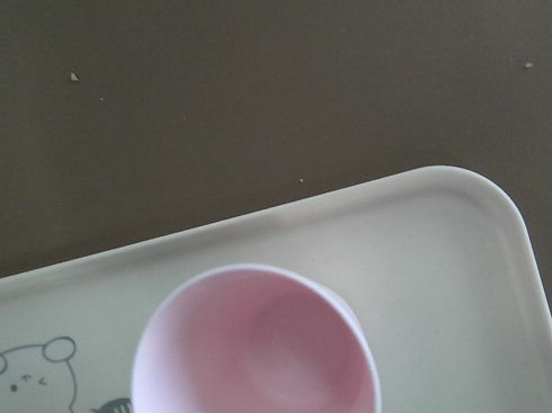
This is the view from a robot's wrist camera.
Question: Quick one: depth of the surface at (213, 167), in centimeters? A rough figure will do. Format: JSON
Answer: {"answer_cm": 25}

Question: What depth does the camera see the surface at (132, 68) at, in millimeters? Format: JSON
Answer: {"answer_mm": 257}

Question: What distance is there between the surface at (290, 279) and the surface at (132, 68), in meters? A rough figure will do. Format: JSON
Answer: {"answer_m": 0.13}

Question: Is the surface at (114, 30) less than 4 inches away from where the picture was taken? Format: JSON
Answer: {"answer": false}

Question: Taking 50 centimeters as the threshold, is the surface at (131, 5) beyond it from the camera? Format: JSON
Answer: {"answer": false}

